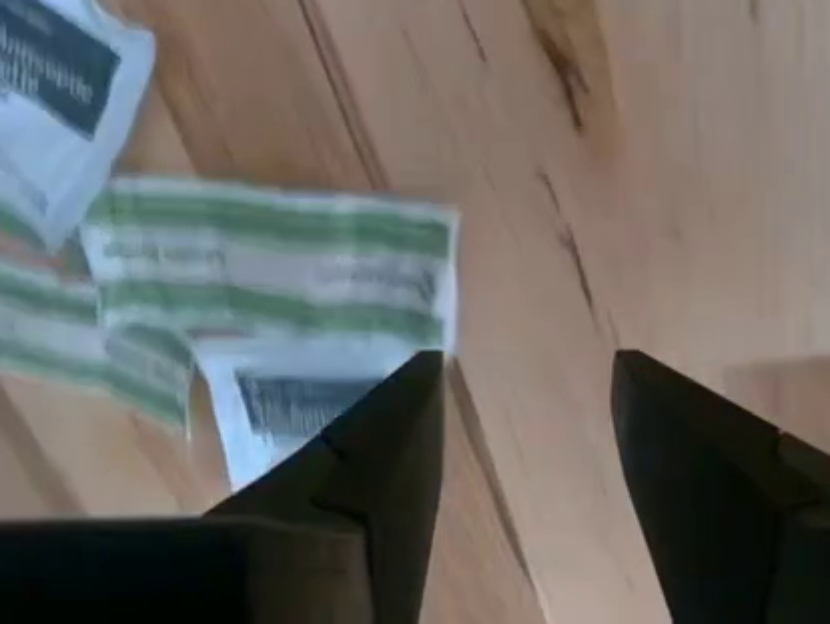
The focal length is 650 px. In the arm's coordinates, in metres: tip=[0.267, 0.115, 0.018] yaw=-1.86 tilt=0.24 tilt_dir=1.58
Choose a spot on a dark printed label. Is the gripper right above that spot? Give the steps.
Dark printed label: at (19, 49)
Going straight down, the gripper lands at: (557, 295)
Error right in the image ≈ -0.112 m
Error up in the image ≈ 0.046 m
Image right, in the arm's axes = (cos(yaw), sin(yaw)) = (cos(-1.86), sin(-1.86)) = (-0.285, -0.958)
Image up, in the arm's axes = (-sin(yaw), cos(yaw)) = (0.958, -0.285)
Move = error right × image right + error up × image up = -0.112 × (-0.285, -0.958) + 0.046 × (0.958, -0.285) = (0.076, 0.094) m
Goal = tip + move = (0.267, 0.115) + (0.076, 0.094) = (0.343, 0.209) m
Length of the move = √(0.076² + 0.094²) = 0.121 m
Lined up (within 0.02 m)? 0.121 ≥ 0.02, so no
